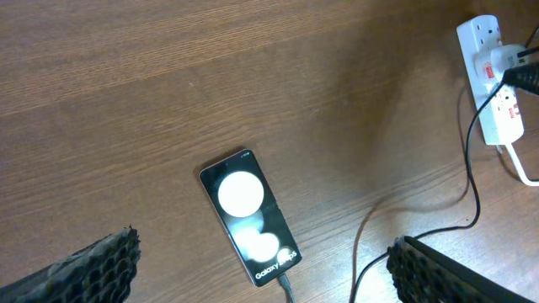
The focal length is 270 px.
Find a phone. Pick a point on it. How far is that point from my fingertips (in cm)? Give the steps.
Where the fingertips would meet: at (267, 248), depth ≈ 9.5 cm
Phone: at (232, 179), depth ≈ 33.2 cm
Forward = object depth - fingertip depth = 33.2 - 9.5 = 23.7 cm
Right of the fingertips ≈ -4.4 cm
Down from the fingertips ≈ 0.0 cm
Straight-line distance = sqrt(forward^2 + right^2 + down^2) = sqrt(23.7^2 + (-4.4)^2 + 0.0^2) = 24.1 cm
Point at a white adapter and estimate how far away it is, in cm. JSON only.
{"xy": [489, 55], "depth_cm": 39.7}
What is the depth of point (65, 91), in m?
0.293
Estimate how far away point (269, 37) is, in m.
0.356
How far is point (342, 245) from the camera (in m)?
0.381
